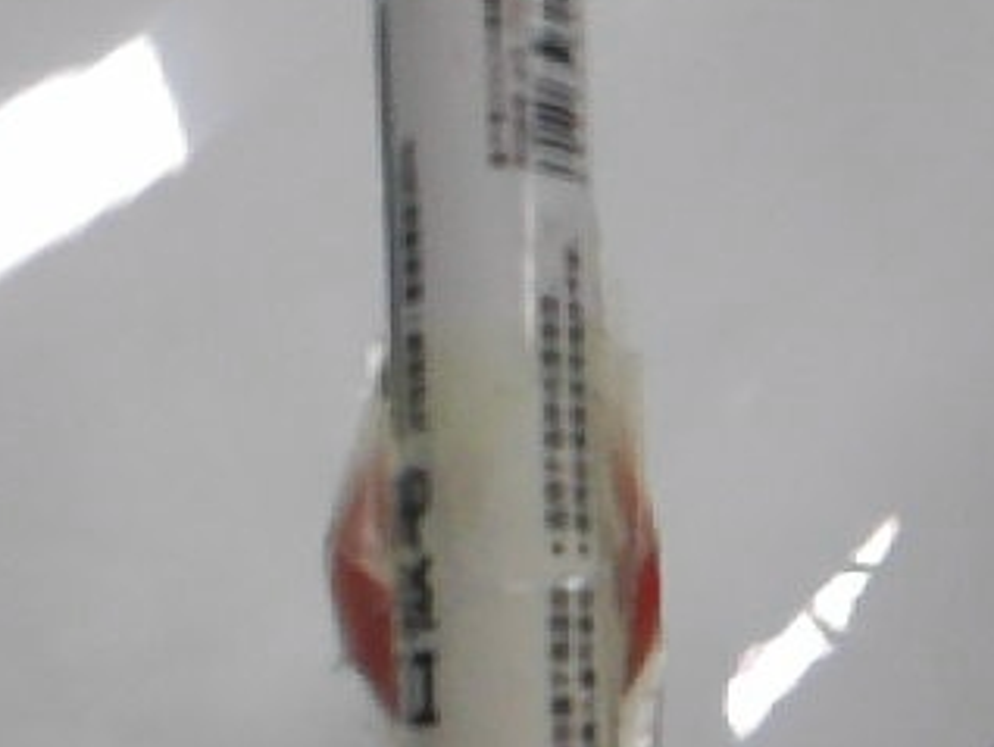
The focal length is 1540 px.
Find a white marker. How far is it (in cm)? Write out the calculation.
Location: (523, 576)
Endpoints: (353, 651), (652, 618)
Size in pixels = √((652 − 353)² + (651 − 618)²) = 301 px
Actual size ≈ 2.3 cm
Depth = focal length × actual size ÷ size in pixels = 1540 × 2.3 ÷ 301 = 11.8 cm
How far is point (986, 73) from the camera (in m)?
0.28
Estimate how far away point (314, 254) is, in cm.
21.1
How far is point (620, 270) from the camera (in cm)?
23.1
